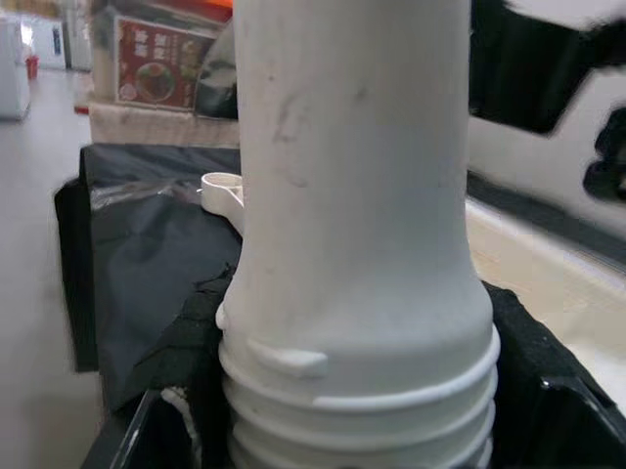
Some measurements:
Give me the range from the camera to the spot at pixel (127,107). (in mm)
About 945 millimetres.

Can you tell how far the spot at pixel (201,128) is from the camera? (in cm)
103 centimetres or so.

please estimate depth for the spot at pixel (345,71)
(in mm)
Estimated at 56 millimetres.

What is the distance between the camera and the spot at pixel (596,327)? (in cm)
The spot at pixel (596,327) sits about 35 centimetres away.

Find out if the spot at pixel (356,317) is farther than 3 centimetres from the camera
yes

